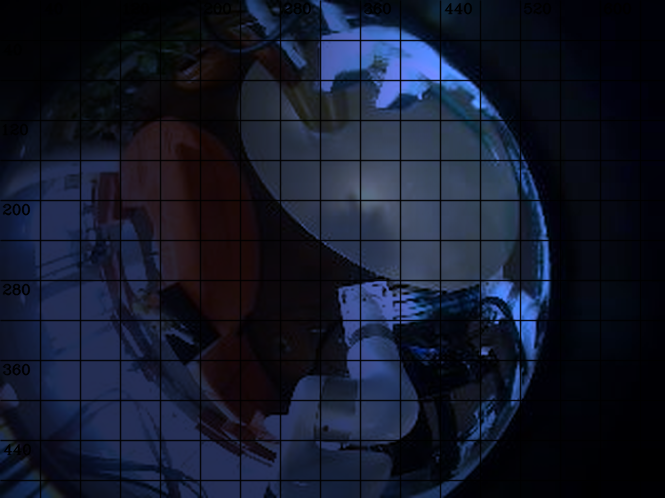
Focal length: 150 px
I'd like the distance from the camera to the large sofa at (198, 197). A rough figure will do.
0.64 m

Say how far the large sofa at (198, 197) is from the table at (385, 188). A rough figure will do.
0.72 m

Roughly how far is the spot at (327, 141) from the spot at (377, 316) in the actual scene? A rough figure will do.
0.37 m

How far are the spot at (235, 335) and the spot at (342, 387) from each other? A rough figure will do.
1.31 m

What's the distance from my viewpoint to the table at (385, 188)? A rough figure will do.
0.23 m

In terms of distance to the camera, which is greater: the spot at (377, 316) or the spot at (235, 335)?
the spot at (235, 335)

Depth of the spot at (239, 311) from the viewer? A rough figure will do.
1.02 m

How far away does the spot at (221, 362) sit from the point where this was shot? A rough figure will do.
1.15 m

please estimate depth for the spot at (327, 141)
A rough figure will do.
0.24 m

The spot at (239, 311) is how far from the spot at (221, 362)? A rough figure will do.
0.53 m

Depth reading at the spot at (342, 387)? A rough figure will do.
0.15 m

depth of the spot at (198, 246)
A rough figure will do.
0.66 m

